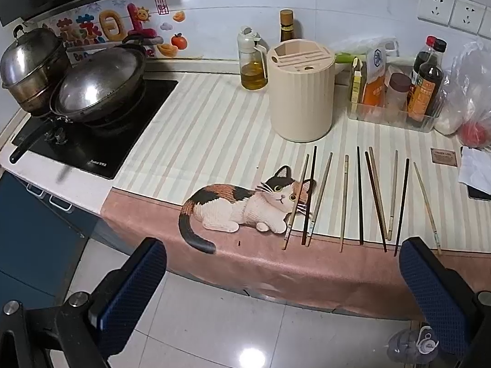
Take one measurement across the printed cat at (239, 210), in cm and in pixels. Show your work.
Physical span: about 28.3 cm
Endpoints: (178, 228), (308, 191)
Apparent span = sqrt((308 - 178)^2 + (228 - 191)^2) = 135 px
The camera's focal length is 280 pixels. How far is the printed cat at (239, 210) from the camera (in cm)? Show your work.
Distance = focal length * physical span / apparent span = 280 * 28.3 / 135 = 58.7 cm
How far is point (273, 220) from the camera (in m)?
0.544
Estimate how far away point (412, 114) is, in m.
0.659
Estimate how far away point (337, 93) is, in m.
0.775
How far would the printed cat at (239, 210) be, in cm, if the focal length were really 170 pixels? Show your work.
Distance = focal length * physical span / apparent span = 170 * 28.3 / 135 = 35.6 cm
